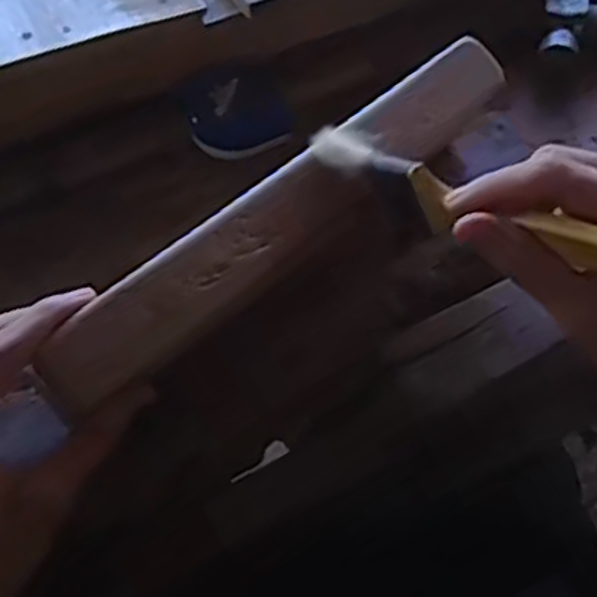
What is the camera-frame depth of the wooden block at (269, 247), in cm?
42.2
